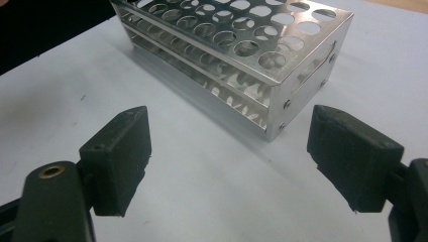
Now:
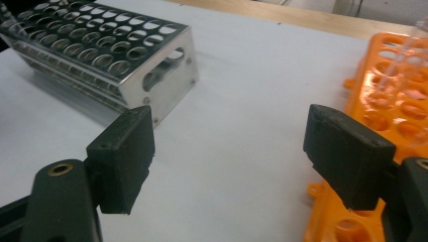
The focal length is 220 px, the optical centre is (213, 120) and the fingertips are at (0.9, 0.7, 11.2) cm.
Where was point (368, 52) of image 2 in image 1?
out of view
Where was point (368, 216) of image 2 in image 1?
out of view
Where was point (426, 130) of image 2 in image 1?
out of view
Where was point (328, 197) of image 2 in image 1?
out of view
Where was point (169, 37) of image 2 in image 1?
[329, 26]
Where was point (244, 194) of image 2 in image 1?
out of view
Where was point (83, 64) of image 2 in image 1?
[221, 49]
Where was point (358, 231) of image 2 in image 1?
out of view
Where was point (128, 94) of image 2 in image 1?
[279, 95]
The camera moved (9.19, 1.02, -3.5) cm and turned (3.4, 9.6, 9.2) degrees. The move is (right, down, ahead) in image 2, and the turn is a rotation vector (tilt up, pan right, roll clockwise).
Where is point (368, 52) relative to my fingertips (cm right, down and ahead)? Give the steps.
Match in image 1: out of view, so can't triangulate
Depth ≈ 21.5 cm
Right of the camera ≈ 15.3 cm
Down from the camera ≈ -6.7 cm
From the fingertips = (right, down, depth) − fingertips = (15.3, -6.7, 21.5) − (0.9, 0.7, 11.2) = (14.4, -7.4, 10.3) cm
Between the fingers? no
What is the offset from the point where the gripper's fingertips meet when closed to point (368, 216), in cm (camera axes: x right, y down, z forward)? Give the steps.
Match in image 1: out of view, so can't triangulate
Depth ≈ 12.6 cm
Right of the camera = (x − centre x) × depth ÷ focal length = (368 − 213) × 12.6 ÷ 220 = 8.9 cm
Down from the camera = (y − centre y) × depth ÷ focal length = (216 − 120) × 12.6 ÷ 220 = 5.5 cm
From the fingertips = (right, down, depth) − fingertips = (8.9, 5.5, 12.6) − (0.9, 0.7, 11.2) = (8.0, 4.8, 1.4) cm
Between the fingers? no
